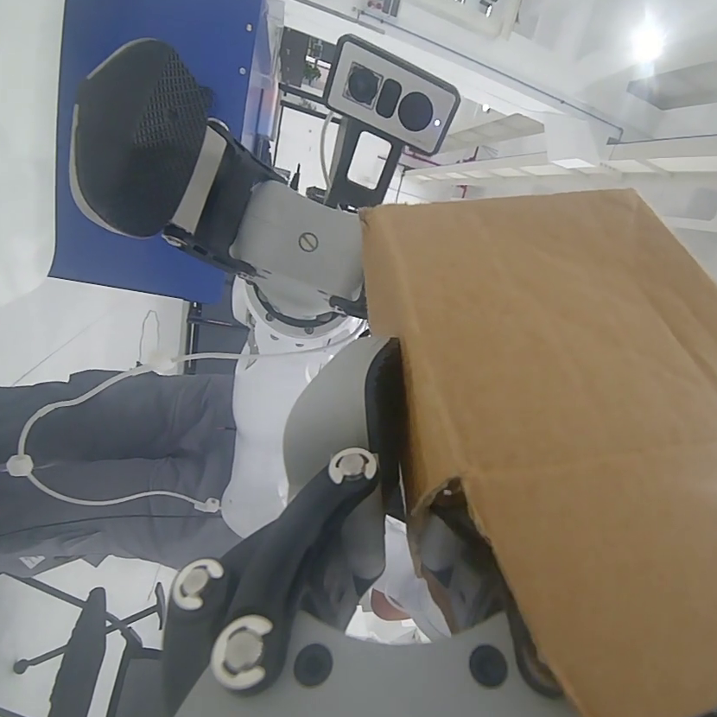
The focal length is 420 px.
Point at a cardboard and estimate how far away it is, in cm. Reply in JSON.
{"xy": [674, 529], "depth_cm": 6.3}
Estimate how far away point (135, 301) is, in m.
2.846
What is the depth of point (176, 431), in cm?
86.6
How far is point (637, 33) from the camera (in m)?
4.391
